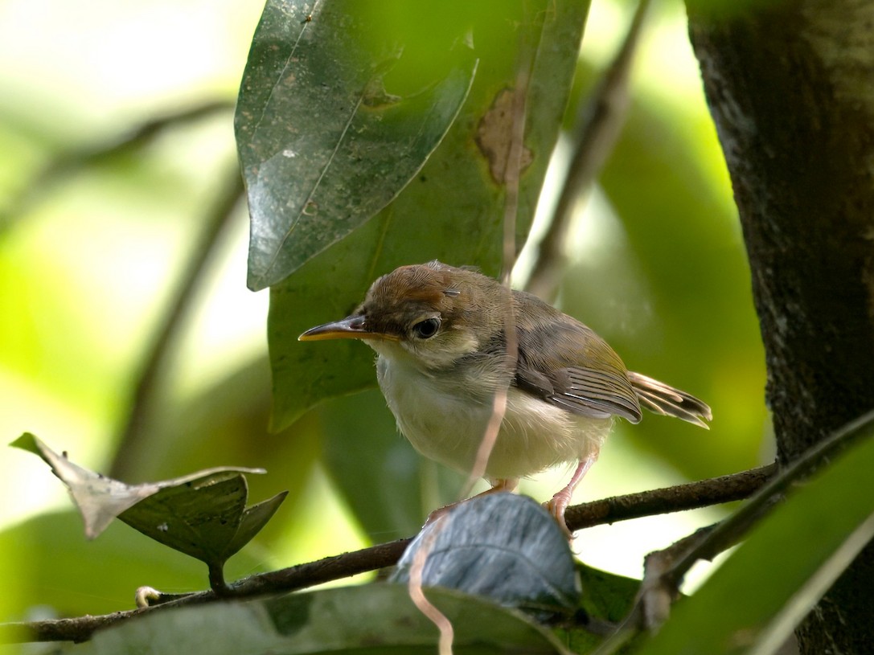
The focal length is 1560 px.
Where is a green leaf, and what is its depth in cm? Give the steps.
Pixel: (167, 505)
Edge pixels: (13, 444), (261, 526)
Size in the image = sqrt((261 - 13)^2 + (526 - 444)^2) = 261 px
Actual size: about 4.5 cm
Depth = focal length * actual size / size in the image = 1560 * 4.5 / 261 = 26.9 cm
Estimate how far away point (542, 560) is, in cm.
24.5
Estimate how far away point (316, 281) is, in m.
0.342
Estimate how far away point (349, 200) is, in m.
0.289
